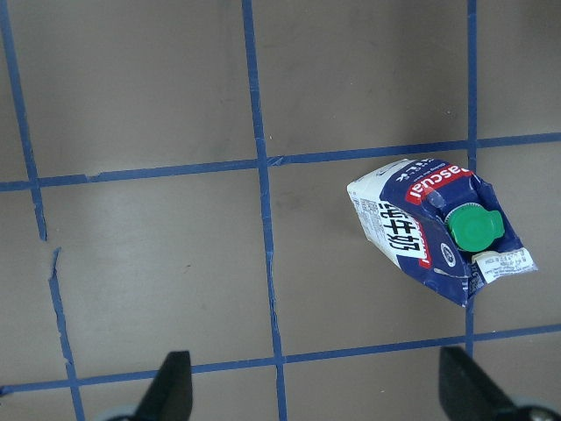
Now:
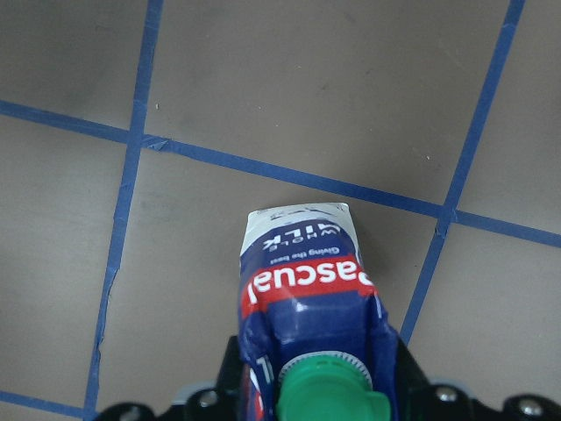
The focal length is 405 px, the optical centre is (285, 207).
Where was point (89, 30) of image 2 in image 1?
[216, 104]
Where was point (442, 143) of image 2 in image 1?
[454, 100]
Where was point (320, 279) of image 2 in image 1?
[444, 177]
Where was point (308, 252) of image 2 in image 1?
[430, 169]
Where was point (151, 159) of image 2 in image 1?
[275, 172]
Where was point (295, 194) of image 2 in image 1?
[373, 163]
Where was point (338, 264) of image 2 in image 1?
[449, 168]
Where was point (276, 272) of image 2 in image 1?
[422, 182]
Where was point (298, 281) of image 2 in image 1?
[435, 182]
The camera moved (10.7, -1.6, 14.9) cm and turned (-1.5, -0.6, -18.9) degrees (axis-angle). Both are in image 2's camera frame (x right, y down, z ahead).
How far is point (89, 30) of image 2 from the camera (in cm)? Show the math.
Match in image 1: (216, 104)
Lens distortion: small
Corrected for the turn = (216, 104) rotated by (1.5, 0.6, 18.9) degrees = (259, 77)
Shift in x = 259 - 89 = 170 px
Pixels from centre = 259 - 285 = -26 px
Depth = (focal length * move right - pixels from centre * move ahead) / shift = (405 * 10.7 - (-26) * 14.9) / 170 = (4333.5 - (-387.4)) / 170 = 4720.9 / 170 = 27.8 cm
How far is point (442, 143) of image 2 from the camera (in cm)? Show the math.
Match in image 1: (454, 100)
Lens distortion: small
Corrected for the turn = (454, 100) rotated by (1.5, 0.6, 18.9) degrees = (487, 150)
Shift in x = 487 - 442 = 45 px
Pixels from centre = 487 - 285 = 202 px
Depth = (focal length * move right - pixels from centre * move ahead) / shift = (405 * 10.7 - 202 * 14.9) / 45 = (4333.5 - 3009.8) / 45 = 1323.7 / 45 = 29.4 cm
